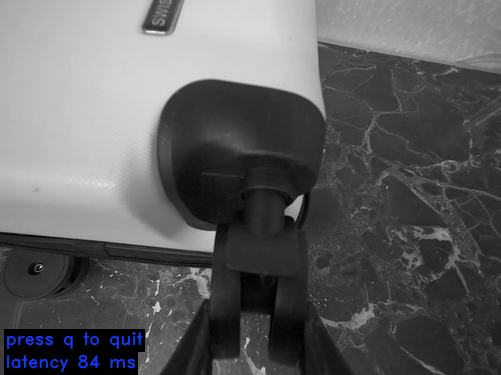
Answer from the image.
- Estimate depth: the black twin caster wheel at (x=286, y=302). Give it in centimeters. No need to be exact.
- 7 cm
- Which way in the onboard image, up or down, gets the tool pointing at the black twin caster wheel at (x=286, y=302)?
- up
